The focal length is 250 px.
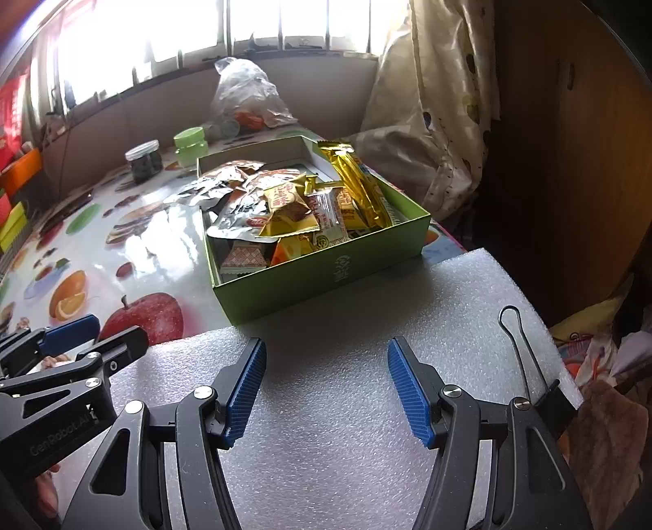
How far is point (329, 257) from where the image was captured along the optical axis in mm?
139

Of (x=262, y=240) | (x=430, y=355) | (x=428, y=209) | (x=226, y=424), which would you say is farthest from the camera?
(x=428, y=209)

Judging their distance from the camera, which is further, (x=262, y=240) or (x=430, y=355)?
(x=262, y=240)

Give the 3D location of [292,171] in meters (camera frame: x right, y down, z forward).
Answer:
(-0.033, -0.109, 0.241)

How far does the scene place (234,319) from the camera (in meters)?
0.136

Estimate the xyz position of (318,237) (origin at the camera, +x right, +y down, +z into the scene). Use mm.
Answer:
(-4, -25, 159)

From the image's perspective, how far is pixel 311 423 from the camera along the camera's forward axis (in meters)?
0.099

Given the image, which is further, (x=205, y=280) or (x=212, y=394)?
(x=205, y=280)

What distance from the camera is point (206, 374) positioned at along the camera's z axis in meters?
0.114

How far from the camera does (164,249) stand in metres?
0.196

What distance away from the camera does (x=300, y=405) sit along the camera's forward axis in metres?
0.105

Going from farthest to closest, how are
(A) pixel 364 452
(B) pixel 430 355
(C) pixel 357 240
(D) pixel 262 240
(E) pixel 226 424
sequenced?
(D) pixel 262 240
(C) pixel 357 240
(B) pixel 430 355
(A) pixel 364 452
(E) pixel 226 424

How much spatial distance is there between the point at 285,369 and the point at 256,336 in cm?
2.6

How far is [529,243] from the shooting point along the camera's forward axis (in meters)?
0.588

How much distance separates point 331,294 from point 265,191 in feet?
0.362

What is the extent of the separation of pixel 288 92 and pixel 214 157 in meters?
0.462

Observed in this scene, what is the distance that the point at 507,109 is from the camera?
1.406ft

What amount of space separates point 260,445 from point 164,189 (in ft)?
1.173

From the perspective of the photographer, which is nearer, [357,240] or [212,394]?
[212,394]

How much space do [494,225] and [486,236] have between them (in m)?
0.051

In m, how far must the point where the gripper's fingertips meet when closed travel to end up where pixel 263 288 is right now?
0.046

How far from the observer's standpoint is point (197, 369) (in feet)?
0.379

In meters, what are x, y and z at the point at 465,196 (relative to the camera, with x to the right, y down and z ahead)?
(0.337, -0.194, 0.509)

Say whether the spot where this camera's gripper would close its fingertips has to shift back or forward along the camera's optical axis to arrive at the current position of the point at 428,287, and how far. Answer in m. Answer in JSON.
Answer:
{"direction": "forward", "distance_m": 0.023}

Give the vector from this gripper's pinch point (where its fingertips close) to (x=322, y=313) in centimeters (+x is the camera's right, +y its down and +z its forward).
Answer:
(-0.3, -1.6, 1.4)

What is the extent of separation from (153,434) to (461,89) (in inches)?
28.54

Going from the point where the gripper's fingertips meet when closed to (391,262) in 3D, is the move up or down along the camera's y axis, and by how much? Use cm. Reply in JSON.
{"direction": "up", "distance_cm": 4.7}
